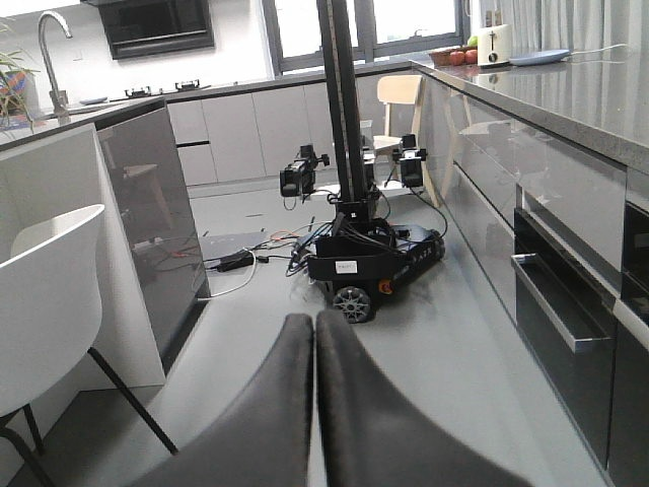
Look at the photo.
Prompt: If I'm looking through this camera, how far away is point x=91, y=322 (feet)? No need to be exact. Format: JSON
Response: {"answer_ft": 4}

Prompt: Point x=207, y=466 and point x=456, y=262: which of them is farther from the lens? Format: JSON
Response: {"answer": "point x=456, y=262"}

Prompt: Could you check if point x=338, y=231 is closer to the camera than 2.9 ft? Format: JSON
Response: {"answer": false}

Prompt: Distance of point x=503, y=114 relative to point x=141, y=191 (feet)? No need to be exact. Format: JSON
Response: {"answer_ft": 4}

